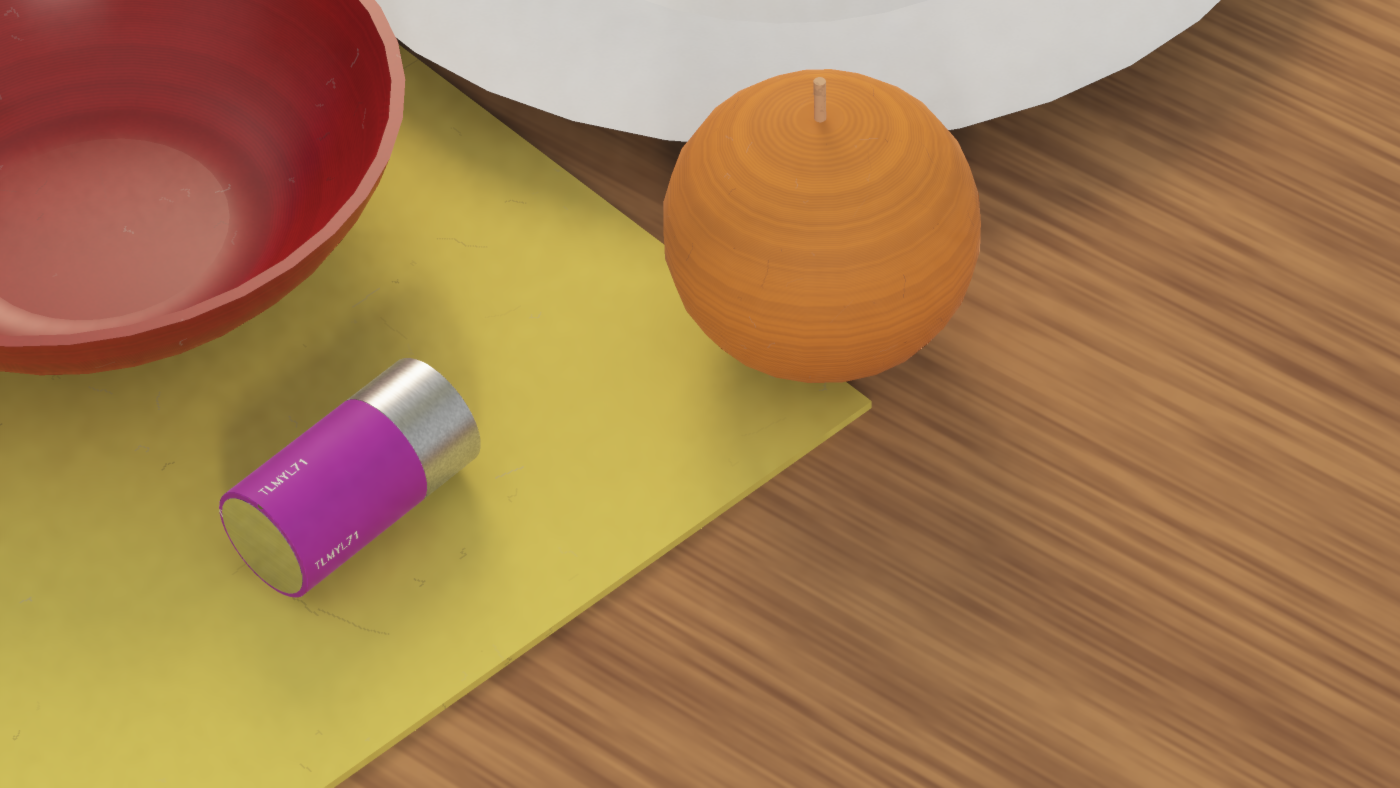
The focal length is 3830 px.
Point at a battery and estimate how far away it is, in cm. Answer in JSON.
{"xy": [350, 477], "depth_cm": 77.1}
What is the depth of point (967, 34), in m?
0.88
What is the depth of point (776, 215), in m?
0.77
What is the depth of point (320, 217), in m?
0.84
